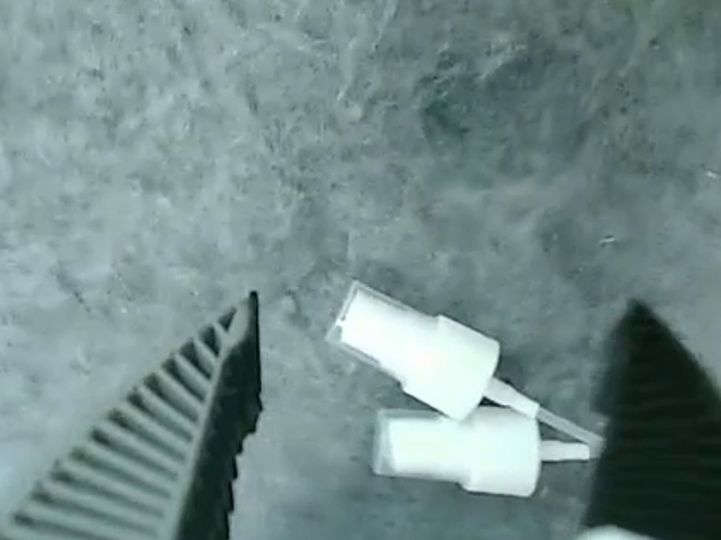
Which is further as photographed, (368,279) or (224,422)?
(368,279)

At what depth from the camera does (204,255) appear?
199 millimetres

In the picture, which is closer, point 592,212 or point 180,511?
point 180,511

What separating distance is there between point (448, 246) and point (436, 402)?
4.0 centimetres

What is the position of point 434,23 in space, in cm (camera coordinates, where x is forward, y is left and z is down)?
(18.9, -1.8, -6.1)

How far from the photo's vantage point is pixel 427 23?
0.19 meters

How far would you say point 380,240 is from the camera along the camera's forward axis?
0.653ft

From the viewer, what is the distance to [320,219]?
0.649ft

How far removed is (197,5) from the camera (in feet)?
0.61

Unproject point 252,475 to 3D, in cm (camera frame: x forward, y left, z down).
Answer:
(21.1, 2.9, 5.6)

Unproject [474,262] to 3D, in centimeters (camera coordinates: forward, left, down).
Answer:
(20.2, -3.0, -0.2)

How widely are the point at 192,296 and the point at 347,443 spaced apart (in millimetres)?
58

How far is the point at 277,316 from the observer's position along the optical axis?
0.20m

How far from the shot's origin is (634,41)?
0.19 m

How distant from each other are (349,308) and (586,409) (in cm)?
7.1

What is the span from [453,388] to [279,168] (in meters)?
0.07

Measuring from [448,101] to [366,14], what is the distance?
0.097 feet

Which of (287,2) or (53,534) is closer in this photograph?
(53,534)

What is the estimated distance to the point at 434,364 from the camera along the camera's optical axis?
0.623ft

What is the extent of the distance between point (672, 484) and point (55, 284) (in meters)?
0.16

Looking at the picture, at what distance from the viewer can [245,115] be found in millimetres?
192
